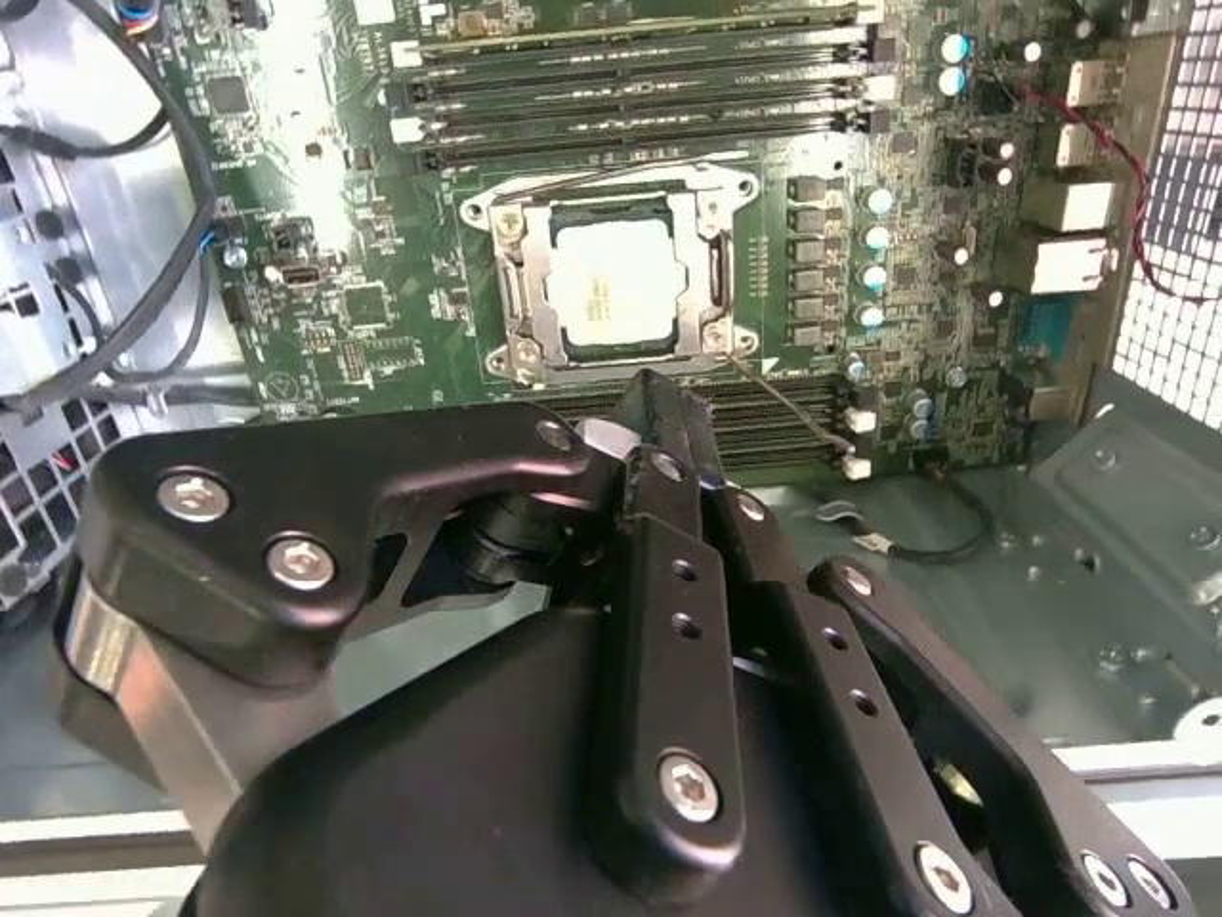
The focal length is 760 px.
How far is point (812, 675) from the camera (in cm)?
8.5
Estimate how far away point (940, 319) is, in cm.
28.5
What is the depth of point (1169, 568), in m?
0.200
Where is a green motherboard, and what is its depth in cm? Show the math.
Pixel: (489, 199)
Endpoints: (220, 236), (1028, 236)
Span in the image = 1028 - 220 = 808 px
True span ≈ 28.4 cm
Depth = focal length * true span / span in the image = 760 * 28.4 / 808 = 26.7 cm
